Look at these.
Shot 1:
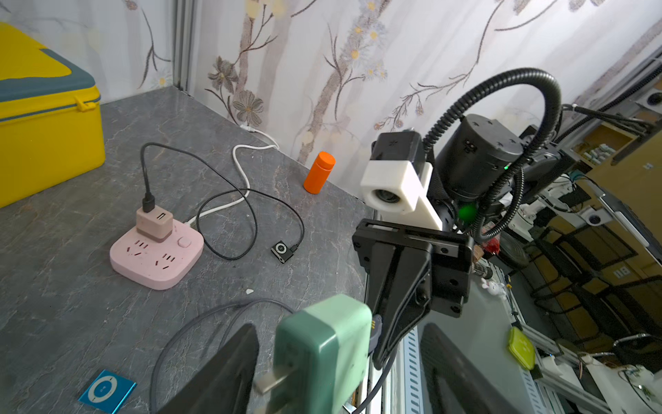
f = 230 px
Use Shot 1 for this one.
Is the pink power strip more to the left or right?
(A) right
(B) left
B
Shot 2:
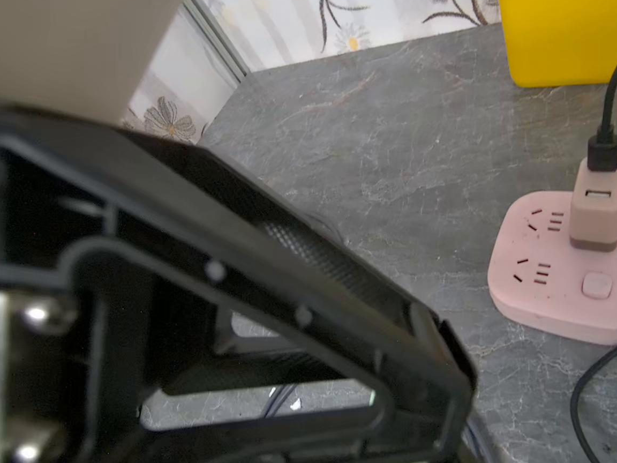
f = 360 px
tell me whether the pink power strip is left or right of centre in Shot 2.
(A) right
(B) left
A
